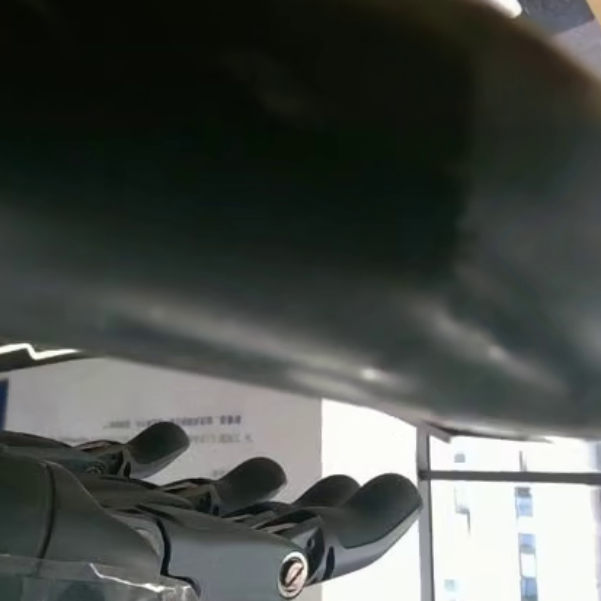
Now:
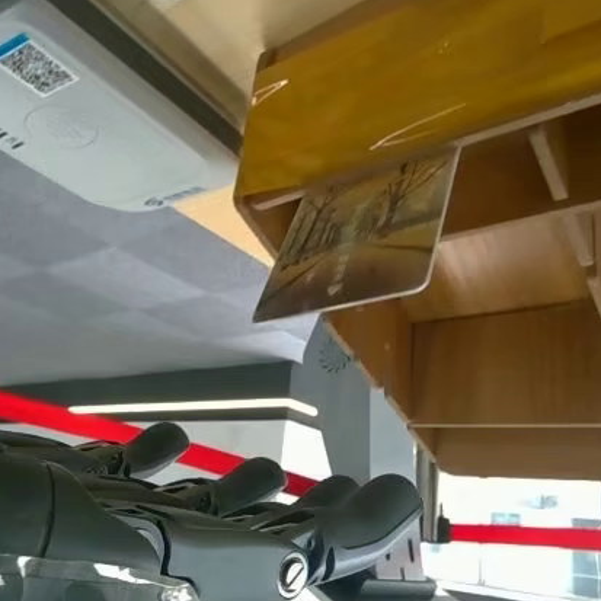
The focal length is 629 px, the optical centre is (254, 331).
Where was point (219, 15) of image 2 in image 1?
out of view
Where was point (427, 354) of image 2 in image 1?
out of view
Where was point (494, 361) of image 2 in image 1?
out of view
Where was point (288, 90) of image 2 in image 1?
out of view
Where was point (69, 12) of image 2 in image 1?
out of view
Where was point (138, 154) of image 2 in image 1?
out of view
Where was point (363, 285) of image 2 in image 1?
out of view
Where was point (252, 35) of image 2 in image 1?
out of view
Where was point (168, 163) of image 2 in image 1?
out of view
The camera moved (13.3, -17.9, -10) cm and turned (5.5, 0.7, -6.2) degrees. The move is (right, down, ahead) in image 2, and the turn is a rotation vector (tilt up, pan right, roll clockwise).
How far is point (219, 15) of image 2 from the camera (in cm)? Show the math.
Match in image 1: out of view, so can't triangulate
Depth by eye ≈ 22.7 cm
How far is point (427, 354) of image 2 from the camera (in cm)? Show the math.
Match in image 1: out of view, so can't triangulate
Depth by eye ≈ 29.6 cm
